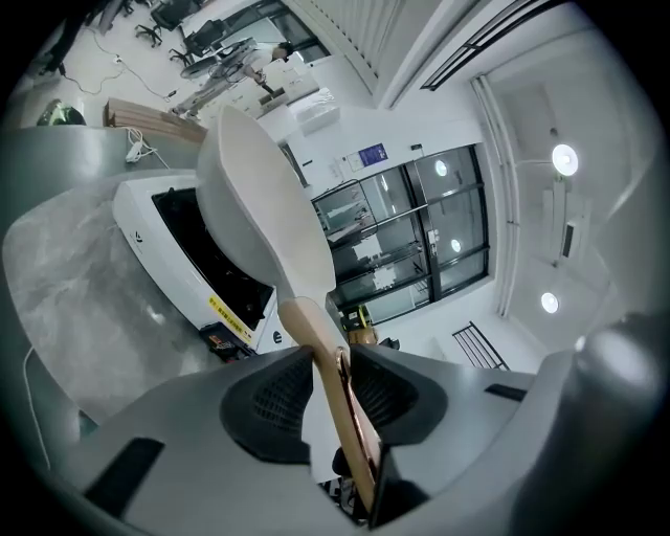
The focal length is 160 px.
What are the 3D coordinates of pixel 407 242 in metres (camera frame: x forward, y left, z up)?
(2.976, -1.530, 0.515)

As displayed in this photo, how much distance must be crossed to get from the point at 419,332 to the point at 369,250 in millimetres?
2591

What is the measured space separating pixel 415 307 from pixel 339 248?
2.462m

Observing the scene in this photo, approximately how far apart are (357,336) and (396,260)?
180.2 cm

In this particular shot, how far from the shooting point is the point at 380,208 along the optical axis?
2712mm

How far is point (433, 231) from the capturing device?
9.132 ft

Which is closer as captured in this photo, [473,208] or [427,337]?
[473,208]

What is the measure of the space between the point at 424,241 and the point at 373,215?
120.9 cm

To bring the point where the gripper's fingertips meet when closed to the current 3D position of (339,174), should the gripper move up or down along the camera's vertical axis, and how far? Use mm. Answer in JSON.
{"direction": "up", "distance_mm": 1505}

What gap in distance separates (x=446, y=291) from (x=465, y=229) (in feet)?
5.167

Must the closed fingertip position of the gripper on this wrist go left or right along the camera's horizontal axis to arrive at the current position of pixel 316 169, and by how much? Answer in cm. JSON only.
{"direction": "left", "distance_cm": 23.7}

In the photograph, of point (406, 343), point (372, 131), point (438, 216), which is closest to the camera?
point (372, 131)

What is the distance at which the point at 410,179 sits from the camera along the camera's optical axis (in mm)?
2398

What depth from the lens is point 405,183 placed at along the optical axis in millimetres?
2514

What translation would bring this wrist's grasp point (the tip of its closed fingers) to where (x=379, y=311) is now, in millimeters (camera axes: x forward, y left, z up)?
(3583, -1159, -1013)

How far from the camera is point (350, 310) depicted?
3526 mm

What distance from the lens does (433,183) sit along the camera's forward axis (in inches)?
96.80

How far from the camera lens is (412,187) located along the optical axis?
2.460 metres

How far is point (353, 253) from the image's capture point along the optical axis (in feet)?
10.107

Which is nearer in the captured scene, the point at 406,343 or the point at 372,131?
the point at 372,131

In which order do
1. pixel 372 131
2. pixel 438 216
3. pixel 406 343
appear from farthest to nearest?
pixel 406 343, pixel 438 216, pixel 372 131

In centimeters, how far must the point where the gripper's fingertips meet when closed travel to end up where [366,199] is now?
278.1

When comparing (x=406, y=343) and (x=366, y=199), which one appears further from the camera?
(x=406, y=343)

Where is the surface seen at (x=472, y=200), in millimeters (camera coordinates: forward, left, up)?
(2544, -2995, 1437)

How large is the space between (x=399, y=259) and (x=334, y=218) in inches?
63.41

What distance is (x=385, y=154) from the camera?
2.086 metres

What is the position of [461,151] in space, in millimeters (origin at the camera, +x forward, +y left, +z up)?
(2145, -2536, 2291)
